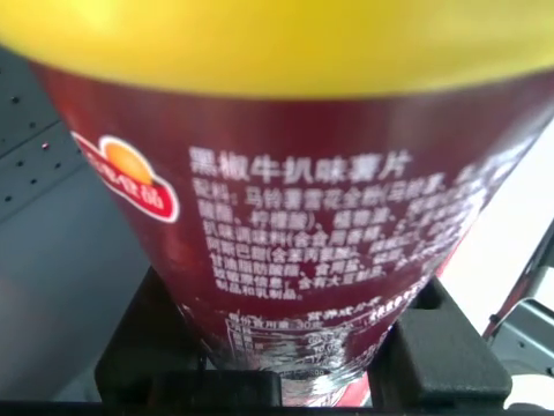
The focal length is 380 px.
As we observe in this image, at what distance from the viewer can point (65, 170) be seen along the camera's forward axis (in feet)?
1.085

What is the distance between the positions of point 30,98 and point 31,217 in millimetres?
101

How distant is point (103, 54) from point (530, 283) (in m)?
0.492

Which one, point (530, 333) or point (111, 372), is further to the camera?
point (530, 333)

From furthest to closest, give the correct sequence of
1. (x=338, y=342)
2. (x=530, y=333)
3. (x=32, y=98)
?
(x=530, y=333), (x=32, y=98), (x=338, y=342)

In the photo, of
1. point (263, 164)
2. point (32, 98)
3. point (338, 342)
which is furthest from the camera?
point (32, 98)

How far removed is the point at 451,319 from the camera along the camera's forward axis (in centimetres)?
7.9

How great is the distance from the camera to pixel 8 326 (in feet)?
0.838

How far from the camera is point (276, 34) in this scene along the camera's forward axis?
0.028m

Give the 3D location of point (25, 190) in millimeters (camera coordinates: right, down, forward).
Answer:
(-215, -15, 308)

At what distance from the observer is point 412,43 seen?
2.8 cm

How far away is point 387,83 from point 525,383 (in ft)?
1.460

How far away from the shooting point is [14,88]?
0.261m

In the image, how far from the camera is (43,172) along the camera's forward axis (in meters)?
0.313

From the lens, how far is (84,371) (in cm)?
24.2

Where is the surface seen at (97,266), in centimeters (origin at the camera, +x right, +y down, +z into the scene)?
(-14.1, 4.6, 28.7)

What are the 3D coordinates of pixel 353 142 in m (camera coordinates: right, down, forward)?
(0.006, -0.005, 0.032)

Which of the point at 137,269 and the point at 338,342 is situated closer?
the point at 338,342

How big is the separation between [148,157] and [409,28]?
0.025 m

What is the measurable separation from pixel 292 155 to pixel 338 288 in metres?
0.023

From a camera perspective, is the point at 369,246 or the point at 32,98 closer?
the point at 369,246

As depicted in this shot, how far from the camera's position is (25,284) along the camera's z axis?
0.900 feet

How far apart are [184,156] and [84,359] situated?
0.875 feet
